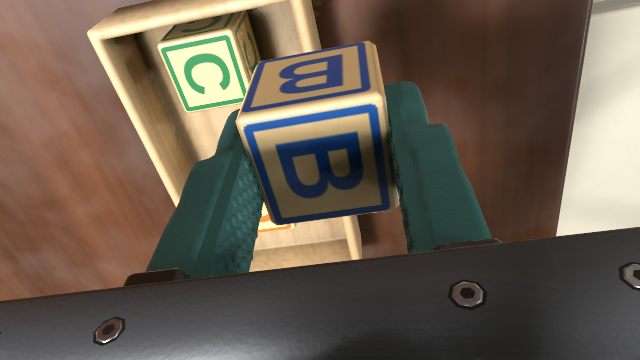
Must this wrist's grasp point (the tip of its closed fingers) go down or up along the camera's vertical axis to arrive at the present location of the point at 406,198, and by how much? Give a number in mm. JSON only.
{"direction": "down", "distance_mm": 23}

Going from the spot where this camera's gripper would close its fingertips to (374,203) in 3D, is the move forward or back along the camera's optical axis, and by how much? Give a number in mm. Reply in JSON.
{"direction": "back", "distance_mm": 18}

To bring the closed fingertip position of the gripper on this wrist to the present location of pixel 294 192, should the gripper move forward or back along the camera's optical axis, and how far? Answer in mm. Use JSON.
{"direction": "back", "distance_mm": 19}

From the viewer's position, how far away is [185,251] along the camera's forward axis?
9.5cm

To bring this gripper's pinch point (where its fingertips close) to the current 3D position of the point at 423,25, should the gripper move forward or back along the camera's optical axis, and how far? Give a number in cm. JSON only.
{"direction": "forward", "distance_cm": 10.6}

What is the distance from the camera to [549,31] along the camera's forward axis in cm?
25.7

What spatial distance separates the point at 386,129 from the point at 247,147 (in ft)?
0.12

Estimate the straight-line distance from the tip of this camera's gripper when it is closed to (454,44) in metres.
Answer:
0.15

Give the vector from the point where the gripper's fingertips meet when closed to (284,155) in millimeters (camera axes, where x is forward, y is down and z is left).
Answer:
(-27, 13, 12)

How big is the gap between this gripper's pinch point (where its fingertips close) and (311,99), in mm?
34

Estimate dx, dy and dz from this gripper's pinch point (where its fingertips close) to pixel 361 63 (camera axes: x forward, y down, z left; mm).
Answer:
(-21, -14, -10)

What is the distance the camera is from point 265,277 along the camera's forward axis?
2.68 inches

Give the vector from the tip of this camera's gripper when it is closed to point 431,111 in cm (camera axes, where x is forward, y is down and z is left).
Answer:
(13.8, -2.4, -6.9)

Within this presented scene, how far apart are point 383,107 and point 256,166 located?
3.9cm

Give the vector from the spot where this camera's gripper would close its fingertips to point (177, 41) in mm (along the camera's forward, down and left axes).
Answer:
(70, -48, 71)

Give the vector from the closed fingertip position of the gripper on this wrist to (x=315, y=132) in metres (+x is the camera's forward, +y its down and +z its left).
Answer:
(-0.031, 0.007, 0.003)

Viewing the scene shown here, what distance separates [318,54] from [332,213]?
0.164ft

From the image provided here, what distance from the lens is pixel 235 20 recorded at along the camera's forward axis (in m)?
0.23

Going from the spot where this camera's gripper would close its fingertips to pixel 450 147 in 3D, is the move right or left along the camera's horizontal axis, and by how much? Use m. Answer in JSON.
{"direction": "right", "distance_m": 0.029}

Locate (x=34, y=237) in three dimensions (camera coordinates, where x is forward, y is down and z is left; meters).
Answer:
(0.370, 0.047, 0.232)
